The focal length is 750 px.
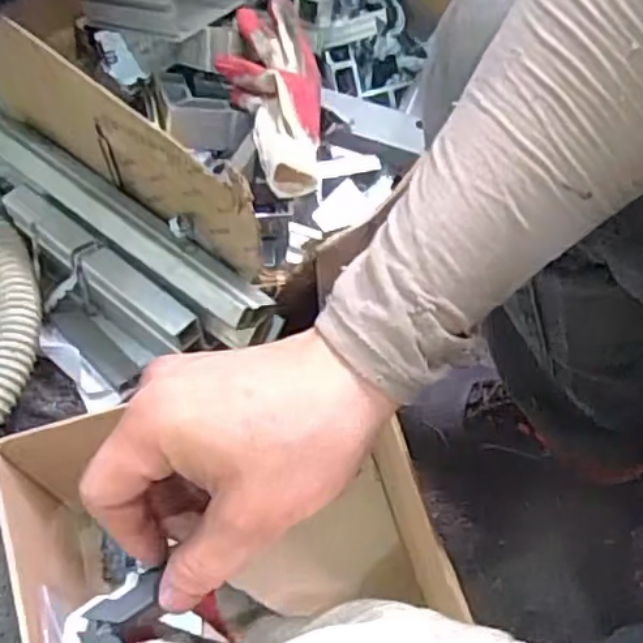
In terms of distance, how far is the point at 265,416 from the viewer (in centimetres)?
27.7

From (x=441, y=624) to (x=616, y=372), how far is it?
11.51 inches

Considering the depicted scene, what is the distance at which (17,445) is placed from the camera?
561 mm

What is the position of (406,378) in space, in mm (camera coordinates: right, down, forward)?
(33, 23, 282)

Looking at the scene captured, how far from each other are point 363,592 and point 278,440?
1.507 feet

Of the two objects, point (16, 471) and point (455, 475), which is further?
point (455, 475)

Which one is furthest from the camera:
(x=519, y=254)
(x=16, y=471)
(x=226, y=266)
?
(x=226, y=266)

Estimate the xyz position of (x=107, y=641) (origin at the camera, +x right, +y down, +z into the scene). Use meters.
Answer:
(-0.088, 0.133, 0.298)

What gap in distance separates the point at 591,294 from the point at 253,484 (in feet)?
0.85

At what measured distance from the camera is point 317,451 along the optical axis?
0.28 m

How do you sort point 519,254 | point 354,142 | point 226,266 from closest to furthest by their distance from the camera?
point 519,254 → point 226,266 → point 354,142

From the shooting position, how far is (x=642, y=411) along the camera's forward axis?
0.58 metres

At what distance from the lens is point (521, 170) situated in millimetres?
280

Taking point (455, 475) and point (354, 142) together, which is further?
point (354, 142)

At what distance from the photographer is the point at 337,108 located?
2.669 ft

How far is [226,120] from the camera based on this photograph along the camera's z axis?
2.809ft

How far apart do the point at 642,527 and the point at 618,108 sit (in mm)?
571

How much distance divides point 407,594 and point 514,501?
150mm

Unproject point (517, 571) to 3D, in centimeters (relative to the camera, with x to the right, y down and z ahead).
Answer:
(19.3, 24.8, 70.0)

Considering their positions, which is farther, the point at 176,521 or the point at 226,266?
the point at 226,266

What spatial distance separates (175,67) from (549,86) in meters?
0.70

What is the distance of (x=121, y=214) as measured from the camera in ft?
2.51

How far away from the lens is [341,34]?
88.7 centimetres
